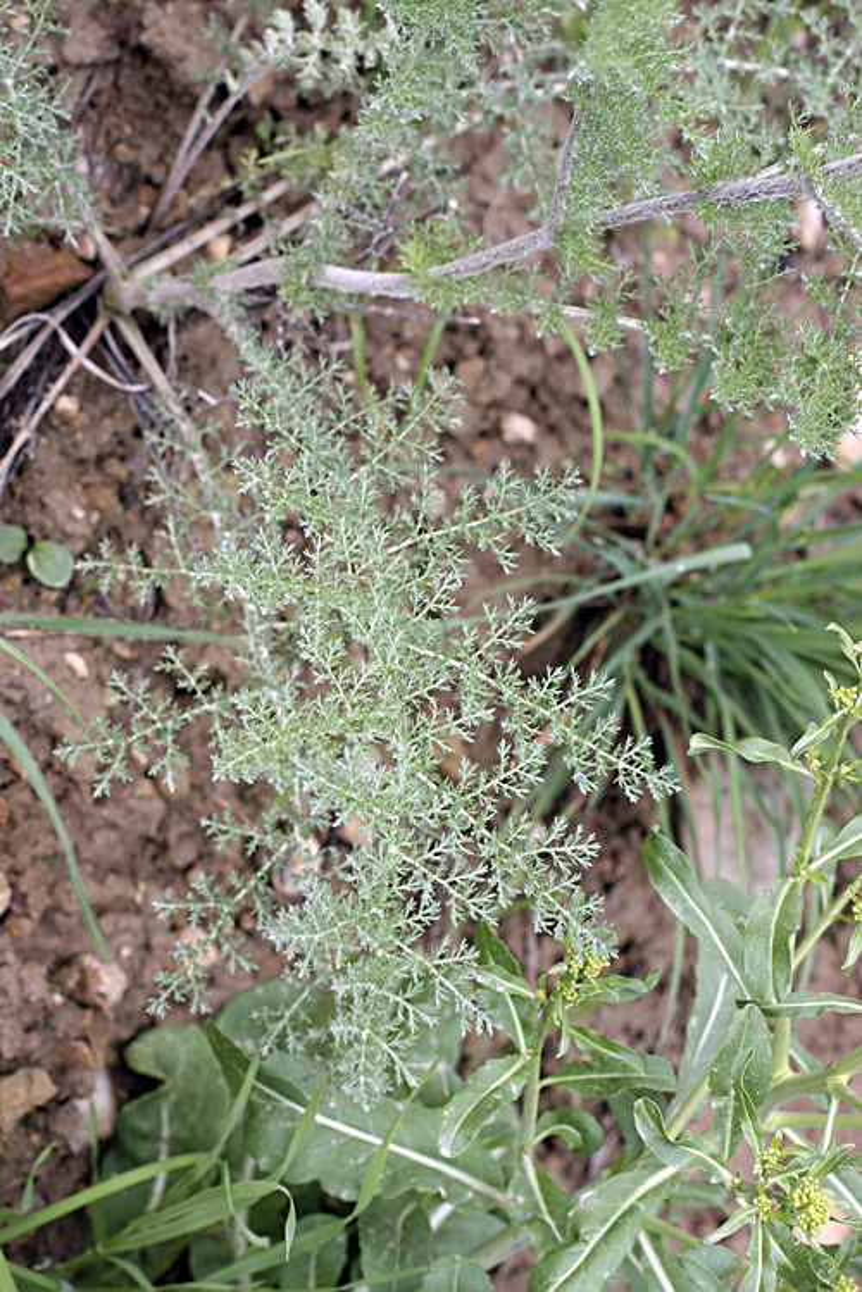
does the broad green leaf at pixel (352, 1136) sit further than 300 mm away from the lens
Yes.
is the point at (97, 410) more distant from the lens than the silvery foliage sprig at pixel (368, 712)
Yes.
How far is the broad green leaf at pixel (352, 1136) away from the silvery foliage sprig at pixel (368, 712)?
153 mm.
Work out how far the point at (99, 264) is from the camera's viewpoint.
525 mm.
